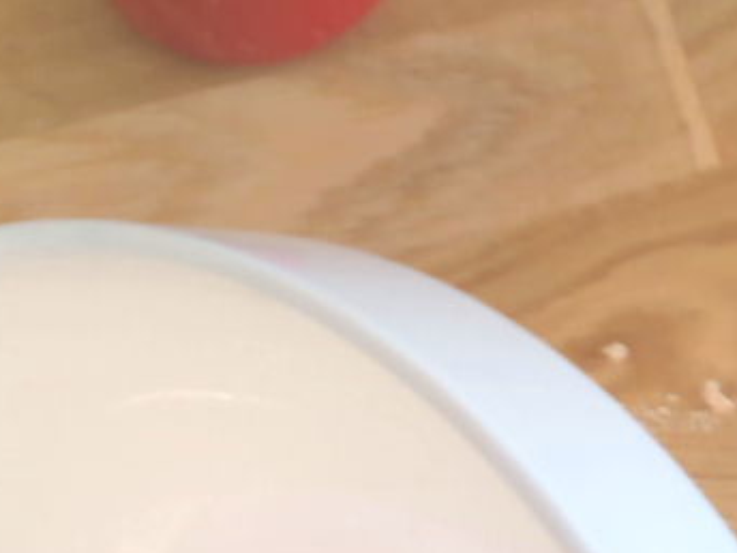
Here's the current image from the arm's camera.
The spot at (624, 382) is how far from the camera? Reply in plain English.
The camera sees the spot at (624, 382) at a depth of 27.6 cm.

The spot at (444, 176) is how far from the camera? Reply in plain English.
The camera sees the spot at (444, 176) at a depth of 29.3 cm.

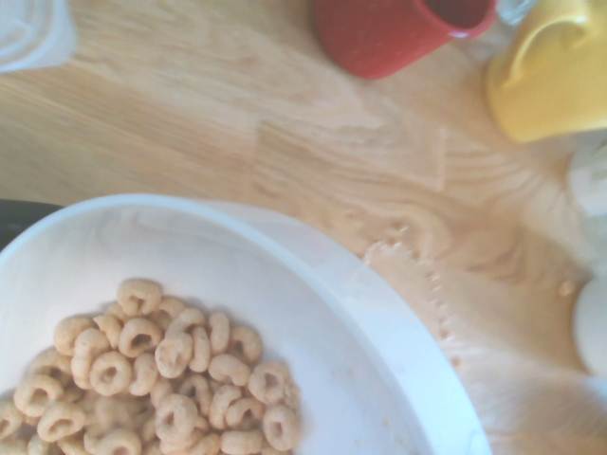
The spot at (304, 176) is how far from the camera? Reply in plain English.
The camera sees the spot at (304, 176) at a depth of 32.9 cm.

The spot at (95, 16) is how far from the camera? Reply in plain English.
The camera sees the spot at (95, 16) at a depth of 27.5 cm.

